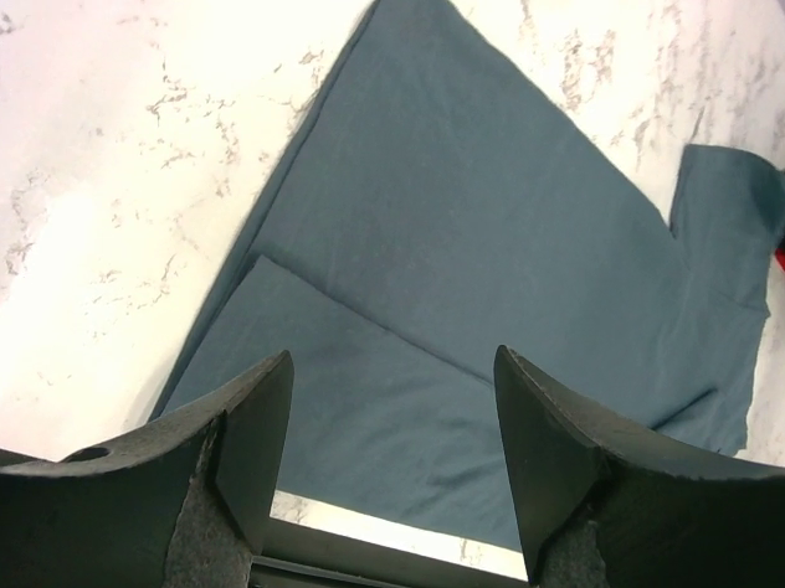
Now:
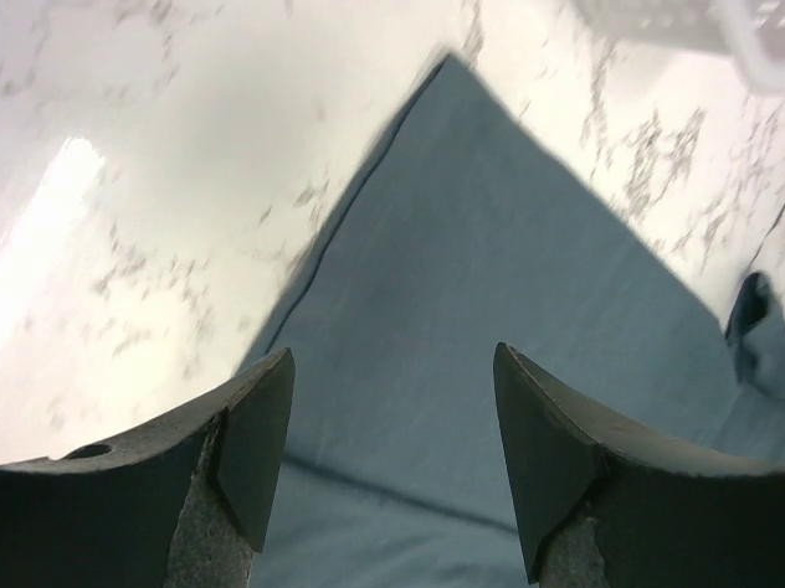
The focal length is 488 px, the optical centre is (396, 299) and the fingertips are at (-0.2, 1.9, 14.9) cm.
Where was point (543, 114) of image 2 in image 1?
[485, 17]
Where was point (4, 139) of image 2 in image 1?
out of view
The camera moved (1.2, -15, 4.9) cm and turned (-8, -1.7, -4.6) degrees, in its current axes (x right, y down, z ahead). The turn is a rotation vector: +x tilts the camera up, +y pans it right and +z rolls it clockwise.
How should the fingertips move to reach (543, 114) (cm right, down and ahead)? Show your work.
Match in image 1: (485, 17)
Lens distortion: small
Without the rotation = (485, 17) rotated by (8, 1.7, 4.6) degrees = (537, -75)
Disparity in y = -75 - 114 = -189 px
Pixels from centre = -75 - 299 = -374 px
Depth = (focal length · move down - pixels from centre · move ahead) / disparity = (488 · (-15) - (-374) · 4.9) / (-189) = (-7320 - (-1832.6)) / (-189) = -5487.4 / (-189) = 29.0 cm
Right of the camera = (x - centre x) · depth / focal length = (543 - 396) · 29.0 / 488 = 8.7 cm
Down from the camera = (y - centre y) · depth / focal length = (114 - 299) · 29.0 / 488 = -11.0 cm
Offset = (right, down, depth) - fingertips = (8.7, -11.0, 29.0) - (-0.2, 1.9, 14.9) = (8.9, -12.9, 14.1) cm
Between the fingers? no
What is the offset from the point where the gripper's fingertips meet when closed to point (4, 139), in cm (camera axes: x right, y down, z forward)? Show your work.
Match in image 1: out of view, so can't triangulate
Estimated depth ≈ 18.1 cm
Right of the camera ≈ -14.8 cm
Down from the camera ≈ -6.0 cm
Offset = (right, down, depth) - fingertips = (-14.8, -6.0, 18.1) - (-0.2, 1.9, 14.9) = (-14.6, -7.9, 3.2) cm
Between the fingers? no
